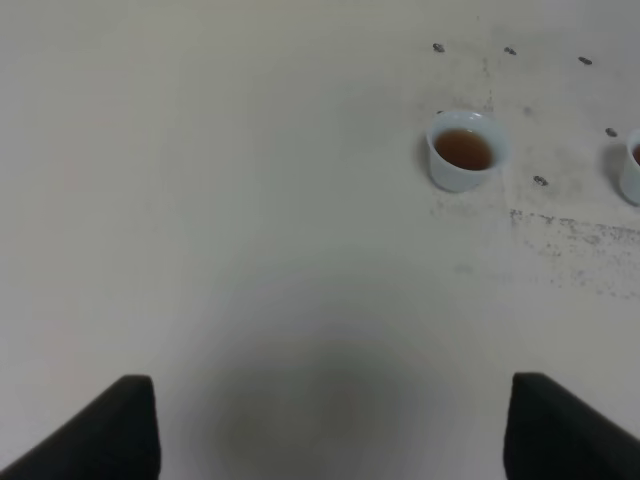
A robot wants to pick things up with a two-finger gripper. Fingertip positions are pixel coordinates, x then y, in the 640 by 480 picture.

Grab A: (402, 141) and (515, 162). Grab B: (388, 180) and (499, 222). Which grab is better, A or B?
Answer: A

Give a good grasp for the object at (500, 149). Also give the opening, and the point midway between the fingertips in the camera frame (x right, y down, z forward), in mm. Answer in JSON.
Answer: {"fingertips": [[407, 145], [511, 185]], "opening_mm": 84, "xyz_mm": [106, -54, 463]}

